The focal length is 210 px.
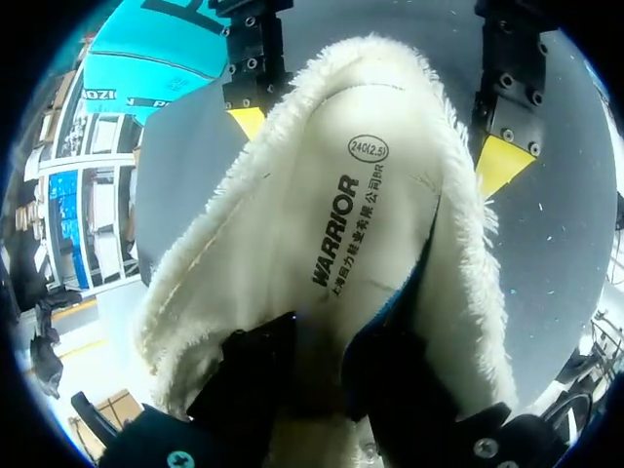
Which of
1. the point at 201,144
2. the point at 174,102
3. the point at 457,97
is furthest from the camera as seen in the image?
the point at 174,102

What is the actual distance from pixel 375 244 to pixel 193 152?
199 mm

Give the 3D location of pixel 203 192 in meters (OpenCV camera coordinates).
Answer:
(-0.112, -0.047, 0.164)

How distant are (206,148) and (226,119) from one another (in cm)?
3.6

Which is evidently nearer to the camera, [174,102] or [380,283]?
[380,283]

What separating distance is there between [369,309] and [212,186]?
0.159 meters

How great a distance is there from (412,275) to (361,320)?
0.093 ft

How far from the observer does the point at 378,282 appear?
7.9 cm

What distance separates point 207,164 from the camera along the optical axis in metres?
0.156

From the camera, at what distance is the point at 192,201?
0.574ft

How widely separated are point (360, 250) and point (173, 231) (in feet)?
0.784

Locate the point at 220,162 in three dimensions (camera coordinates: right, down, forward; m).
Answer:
(-0.086, -0.067, 0.148)

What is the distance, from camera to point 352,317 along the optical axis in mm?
82

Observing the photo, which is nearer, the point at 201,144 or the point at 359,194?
the point at 359,194

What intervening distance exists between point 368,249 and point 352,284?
0.051ft

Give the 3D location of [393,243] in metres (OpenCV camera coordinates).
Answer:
(0.027, 0.000, 0.076)

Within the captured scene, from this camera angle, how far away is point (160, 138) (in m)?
0.206

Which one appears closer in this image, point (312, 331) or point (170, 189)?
point (312, 331)

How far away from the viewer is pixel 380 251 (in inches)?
3.05

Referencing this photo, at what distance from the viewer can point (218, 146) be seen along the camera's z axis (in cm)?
14.7

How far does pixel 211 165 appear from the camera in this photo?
0.154 meters

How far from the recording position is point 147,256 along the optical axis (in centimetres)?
28.5

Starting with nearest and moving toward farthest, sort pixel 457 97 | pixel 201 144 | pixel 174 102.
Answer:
pixel 457 97 → pixel 201 144 → pixel 174 102
